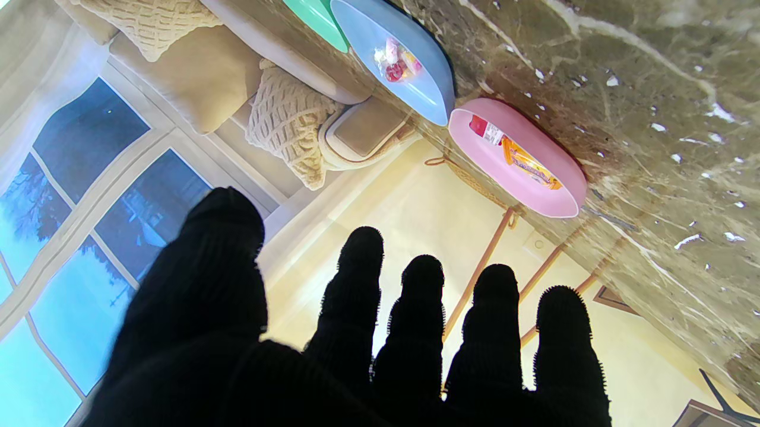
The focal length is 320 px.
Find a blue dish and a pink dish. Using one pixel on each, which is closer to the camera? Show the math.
Blue dish: pixel (370, 21), depth: about 24.2 cm
Pink dish: pixel (558, 203), depth: about 29.1 cm
Compare the depths: 24.2 < 29.1
Answer: blue dish
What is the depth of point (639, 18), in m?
0.115
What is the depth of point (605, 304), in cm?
51.1
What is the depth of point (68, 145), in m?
0.616
